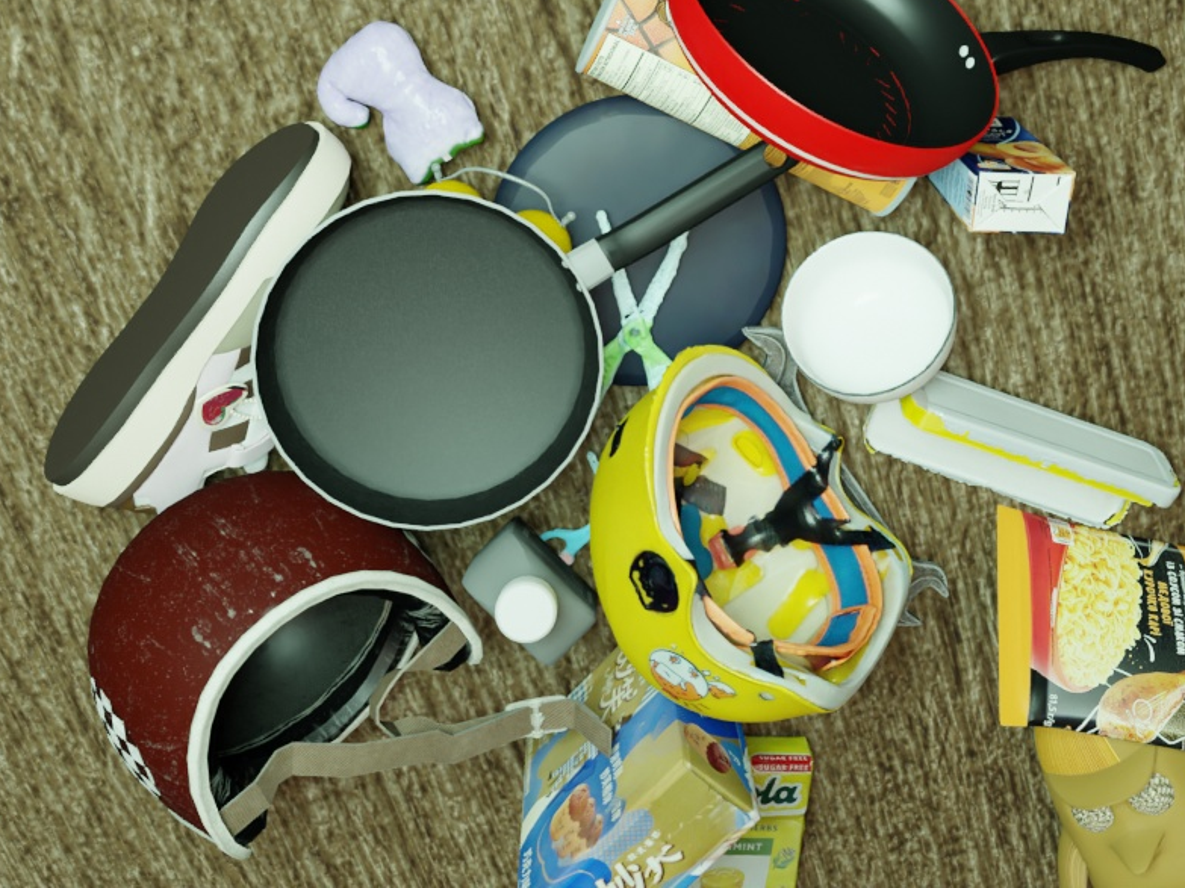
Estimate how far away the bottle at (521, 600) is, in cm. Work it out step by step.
Edge pixels: (483, 546), (576, 642)
Actual size across the line of sight: about 8.6 cm
Apparent size = sqrt((576 - 483)^2 + (642 - 546)^2) = 134 px
Focal length: about 1390 px
Depth = focal length * actual size / apparent size = 1390 * 8.6 / 134 = 89.2 cm
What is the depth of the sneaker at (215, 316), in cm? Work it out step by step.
Edge pixels: (338, 140), (91, 506)
Actual size across the line of sight: about 28.3 cm
Apparent size = sqrt((338 - 91)^2 + (506 - 140)^2) = 442 px
Depth = focal length * actual size / apparent size = 1390 * 28.3 / 442 = 89.0 cm
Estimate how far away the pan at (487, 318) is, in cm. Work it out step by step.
Edge pixels: (759, 145), (472, 525)
Actual size across the line of sight: about 28.6 cm
Apparent size = sqrt((759 - 472)^2 + (525 - 145)^2) = 476 px
Depth = focal length * actual size / apparent size = 1390 * 28.6 / 476 = 83.5 cm
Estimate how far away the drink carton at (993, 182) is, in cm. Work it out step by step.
Edge pixels: (982, 138), (1062, 233)
Actual size across the line of sight: about 7.7 cm
Apparent size = sqrt((1062 - 982)^2 + (233 - 138)^2) = 124 px
Depth = focal length * actual size / apparent size = 1390 * 7.7 / 124 = 86.3 cm
